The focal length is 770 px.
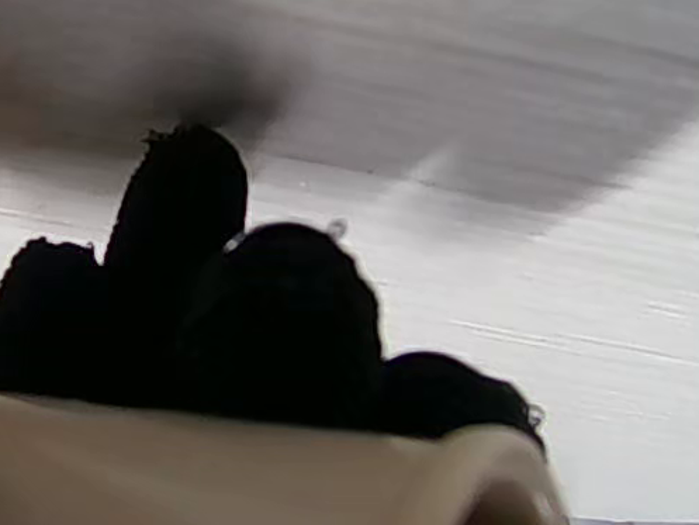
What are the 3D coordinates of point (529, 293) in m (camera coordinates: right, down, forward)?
(0.034, 0.006, 0.166)

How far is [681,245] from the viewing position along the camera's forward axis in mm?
138

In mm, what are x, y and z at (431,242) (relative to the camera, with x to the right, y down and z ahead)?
(13, -3, 142)

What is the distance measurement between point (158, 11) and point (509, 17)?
37 mm

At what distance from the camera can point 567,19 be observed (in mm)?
85

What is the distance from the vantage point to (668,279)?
0.154 m

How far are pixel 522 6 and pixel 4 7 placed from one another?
0.182 feet

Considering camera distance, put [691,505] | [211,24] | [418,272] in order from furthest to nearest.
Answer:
[691,505], [418,272], [211,24]

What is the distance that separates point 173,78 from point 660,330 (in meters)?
0.129

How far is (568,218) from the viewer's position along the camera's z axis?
0.130 metres

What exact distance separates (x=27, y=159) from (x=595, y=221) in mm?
90

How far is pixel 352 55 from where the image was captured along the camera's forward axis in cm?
9.0

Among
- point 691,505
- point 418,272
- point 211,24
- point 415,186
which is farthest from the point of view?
point 691,505

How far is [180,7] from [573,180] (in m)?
0.062

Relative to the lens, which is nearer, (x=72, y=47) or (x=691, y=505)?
(x=72, y=47)

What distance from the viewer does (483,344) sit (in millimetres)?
203

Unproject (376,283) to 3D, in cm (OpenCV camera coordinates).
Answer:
(0.4, 0.4, 16.6)

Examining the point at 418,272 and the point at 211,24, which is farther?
the point at 418,272

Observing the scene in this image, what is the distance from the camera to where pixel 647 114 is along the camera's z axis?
0.101 meters

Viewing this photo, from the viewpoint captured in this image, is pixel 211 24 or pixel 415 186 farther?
pixel 415 186

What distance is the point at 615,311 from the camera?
6.86 inches

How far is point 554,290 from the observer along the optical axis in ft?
0.535
